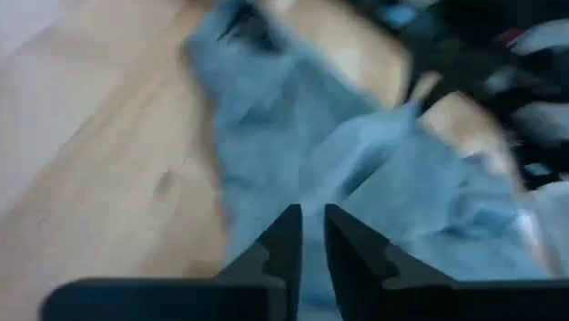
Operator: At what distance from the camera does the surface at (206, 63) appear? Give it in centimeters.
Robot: 21.2
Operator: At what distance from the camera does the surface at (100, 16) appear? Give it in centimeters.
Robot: 19.0
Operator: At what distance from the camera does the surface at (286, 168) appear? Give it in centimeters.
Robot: 19.6
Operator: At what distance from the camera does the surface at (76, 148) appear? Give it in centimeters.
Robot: 14.4
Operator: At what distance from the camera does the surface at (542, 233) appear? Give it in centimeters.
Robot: 39.7
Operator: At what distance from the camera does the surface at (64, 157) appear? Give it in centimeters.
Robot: 13.9
